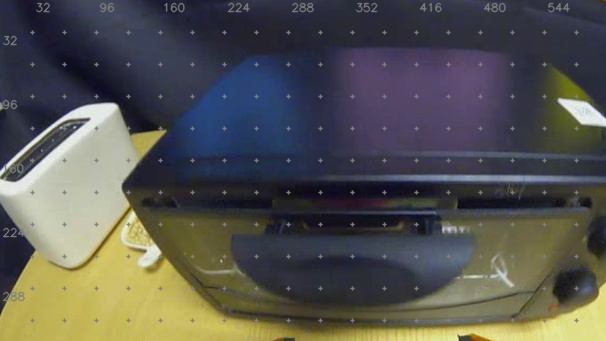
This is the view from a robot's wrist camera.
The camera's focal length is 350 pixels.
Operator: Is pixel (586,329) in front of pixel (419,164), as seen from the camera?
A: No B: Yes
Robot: A
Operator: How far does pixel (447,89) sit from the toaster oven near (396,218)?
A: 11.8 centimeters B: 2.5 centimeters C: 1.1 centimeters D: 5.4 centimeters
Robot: A
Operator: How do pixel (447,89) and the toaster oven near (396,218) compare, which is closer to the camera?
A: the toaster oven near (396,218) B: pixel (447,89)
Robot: A
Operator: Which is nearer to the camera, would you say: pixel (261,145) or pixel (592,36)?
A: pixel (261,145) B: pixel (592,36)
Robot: A
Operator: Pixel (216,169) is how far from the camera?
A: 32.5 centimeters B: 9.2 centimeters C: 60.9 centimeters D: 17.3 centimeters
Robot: D
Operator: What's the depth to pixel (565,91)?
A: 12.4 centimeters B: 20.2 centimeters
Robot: B
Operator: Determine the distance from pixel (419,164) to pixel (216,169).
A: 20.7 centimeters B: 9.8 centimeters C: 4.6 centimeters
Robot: B
